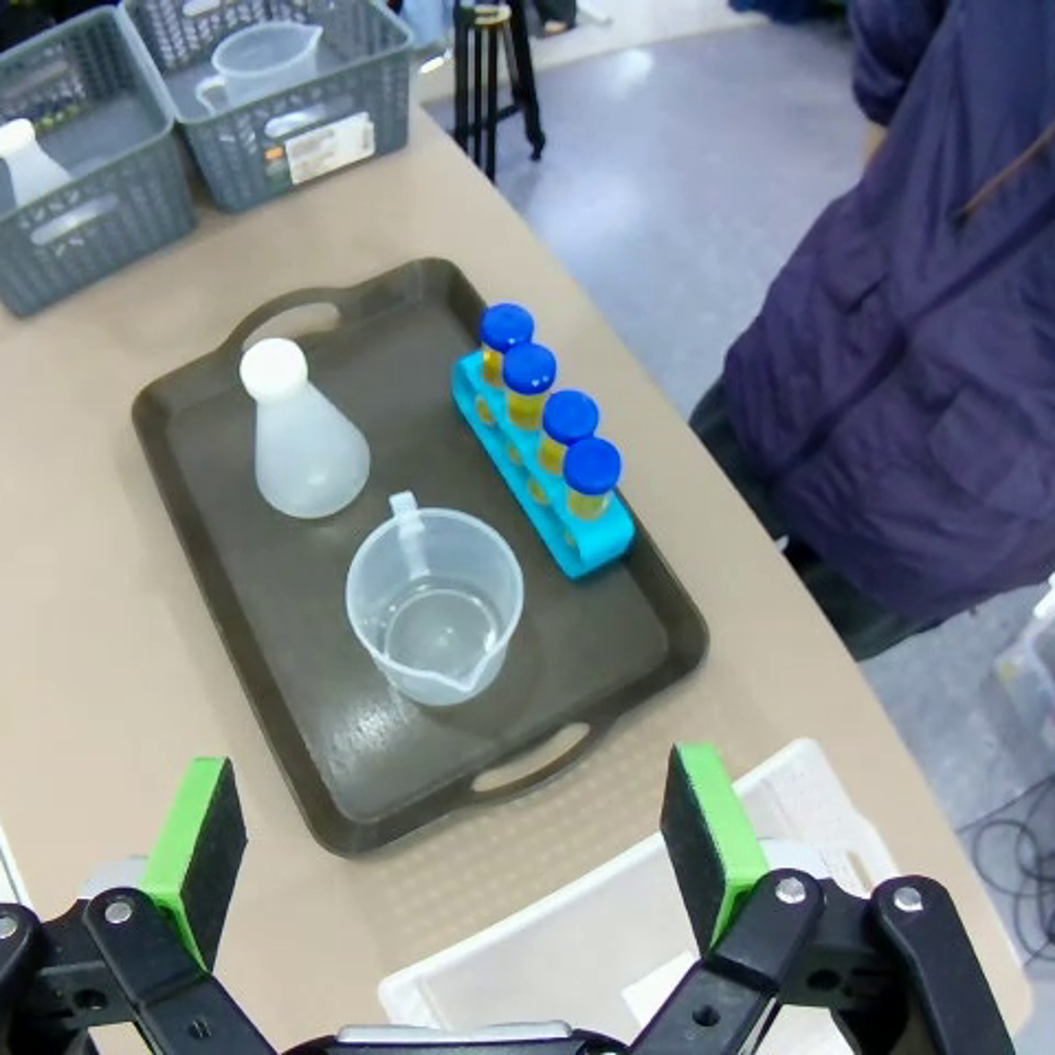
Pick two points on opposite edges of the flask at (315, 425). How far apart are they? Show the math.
True span ≈ 6.4 cm
Edges: (255, 434), (349, 420)
Span in pixels = √((349 − 255)² + (434 − 420)²) = 95 px
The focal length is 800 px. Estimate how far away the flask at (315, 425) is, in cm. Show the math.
Depth = focal length × true span / span in pixels = 800 × 6.4 / 95 = 53.9 cm
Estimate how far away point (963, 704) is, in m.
1.357
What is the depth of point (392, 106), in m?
0.667
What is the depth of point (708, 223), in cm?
186.0
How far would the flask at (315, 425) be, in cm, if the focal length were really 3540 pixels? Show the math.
Depth = focal length × true span / span in pixels = 3540 × 6.4 / 95 = 238.5 cm
